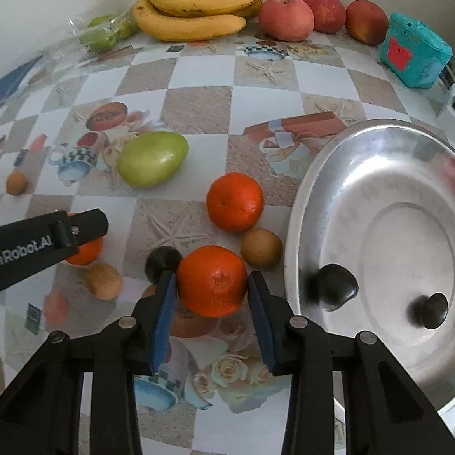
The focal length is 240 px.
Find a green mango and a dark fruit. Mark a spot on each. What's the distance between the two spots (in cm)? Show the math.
Green mango: pixel (151, 157), depth ≈ 15.5 cm
Dark fruit: pixel (162, 259), depth ≈ 14.0 cm
Difference in the image plane ≈ 6.7 cm
Depth difference = 15.5 - 14.0 = 1.5 cm
Distance = √(difference in the image plane² + depth difference²) = √(6.7² + 1.5²) = 6.9 cm
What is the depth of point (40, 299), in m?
0.159
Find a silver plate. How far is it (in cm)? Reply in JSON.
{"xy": [388, 204], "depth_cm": 15.0}
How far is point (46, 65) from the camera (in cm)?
32.8
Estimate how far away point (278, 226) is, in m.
0.159
